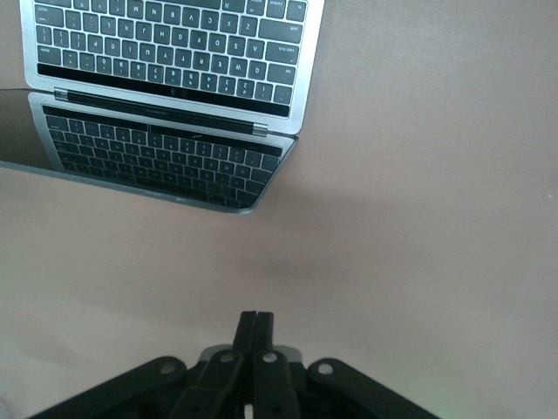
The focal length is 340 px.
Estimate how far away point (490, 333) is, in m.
0.377
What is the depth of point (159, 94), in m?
0.342
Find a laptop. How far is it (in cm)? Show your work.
Position in the image: (167, 99)
Opposite edges: (30, 106), (305, 106)
Size in pixels = 305 - 30 = 275 px
True size ~ 26.6 cm
Depth = focal length * true size / size in pixels = 340 * 26.6 / 275 = 32.9 cm
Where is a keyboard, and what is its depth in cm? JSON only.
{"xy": [235, 48], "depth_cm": 32.1}
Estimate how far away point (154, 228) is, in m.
0.396
